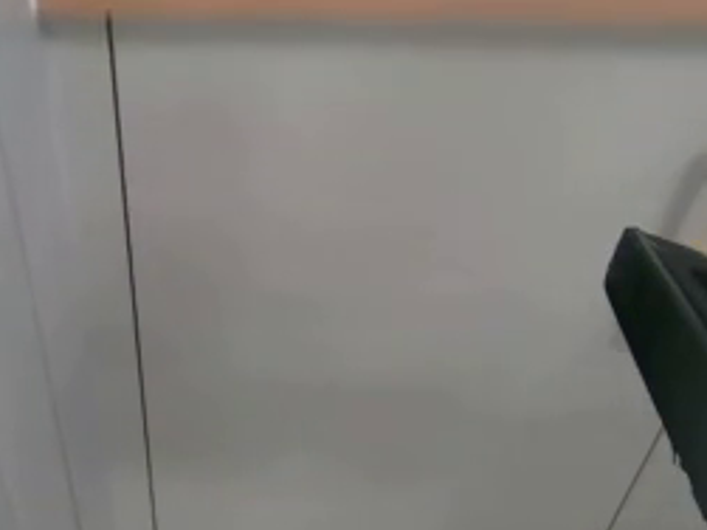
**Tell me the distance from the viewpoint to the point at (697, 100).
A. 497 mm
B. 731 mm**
A

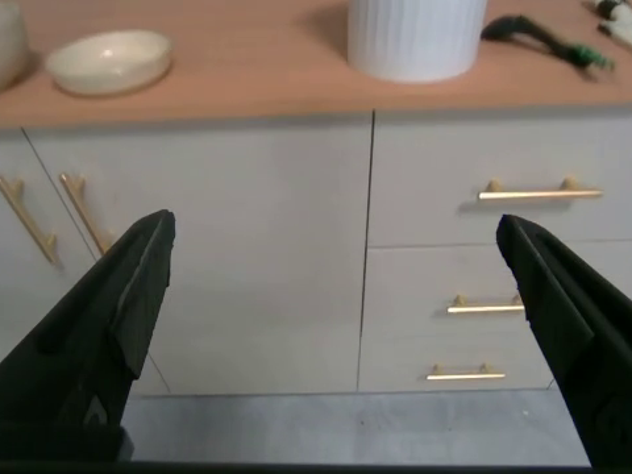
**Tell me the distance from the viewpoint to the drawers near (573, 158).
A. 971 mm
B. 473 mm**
B

